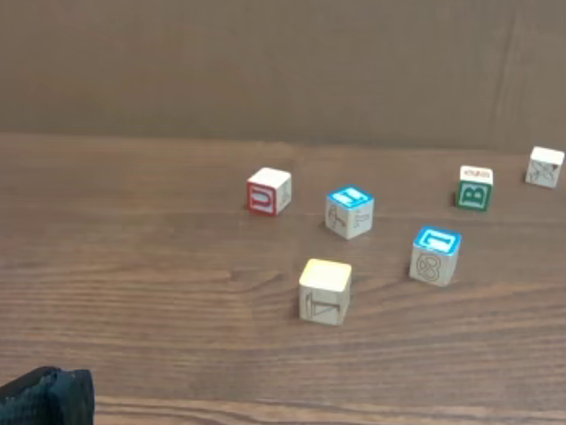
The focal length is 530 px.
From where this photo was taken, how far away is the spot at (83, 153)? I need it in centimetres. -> 59.9 centimetres, roughly.
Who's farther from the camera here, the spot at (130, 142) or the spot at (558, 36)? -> Probably the spot at (130, 142).
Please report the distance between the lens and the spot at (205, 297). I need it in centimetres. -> About 38.1 centimetres.
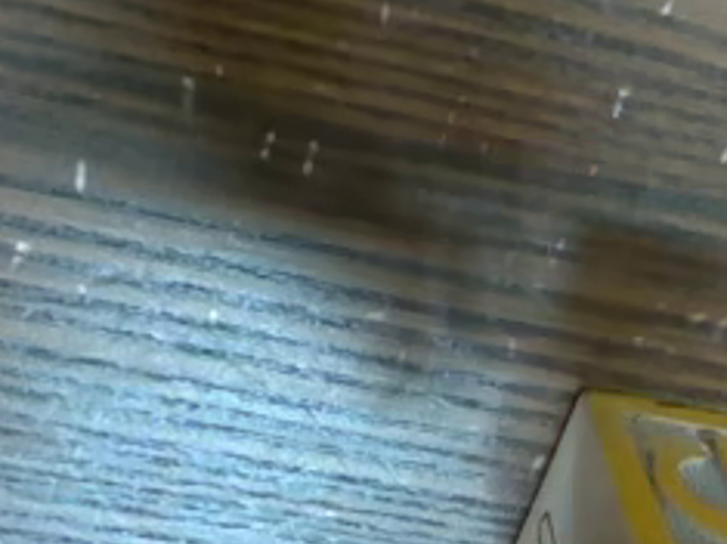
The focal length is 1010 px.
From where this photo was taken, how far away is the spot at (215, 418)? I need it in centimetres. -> 11.5 centimetres, roughly.
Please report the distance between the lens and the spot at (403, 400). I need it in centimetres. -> About 11.4 centimetres.
